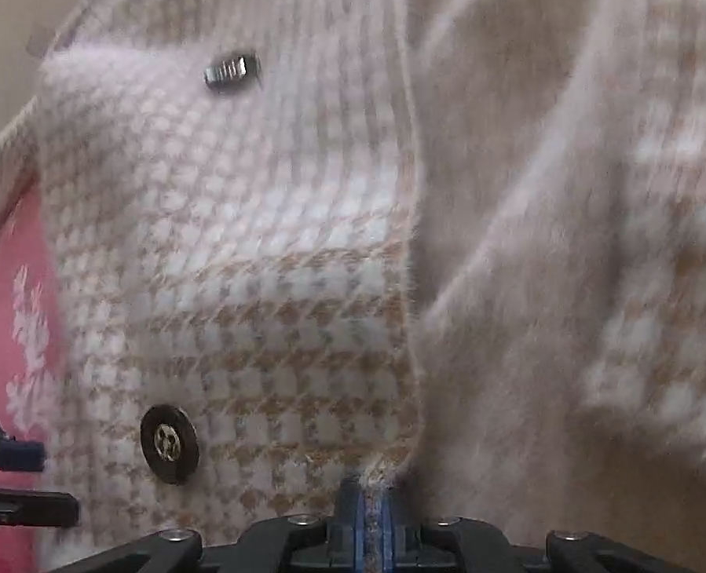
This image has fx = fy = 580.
Q: Work out how far the point at [595, 129] is from the camera's viewpoint. Measure in millimeters. Just the number.
A: 161
Q: Now find how far the point at [534, 326] is from the point at [595, 129]. Measure in millimeters. Just the number.
A: 64
Q: What distance separates the point at [465, 396] from the camera, in millimeters? Just the number.
A: 170
Q: Which one is closer up, the point at [583, 156] or the point at [468, 178]?
A: point at [583, 156]
Q: Is it more than 290 millimetres from the camera to the point at [532, 309]? Return a boolean.
A: false
Q: Judging from the image, how far is the point at [583, 156] from the point at [465, 396], in millimeters? Just the number.
A: 82
Q: Is the point at [461, 530] further back in the scene than the point at [534, 326]? Return a boolean.
A: false
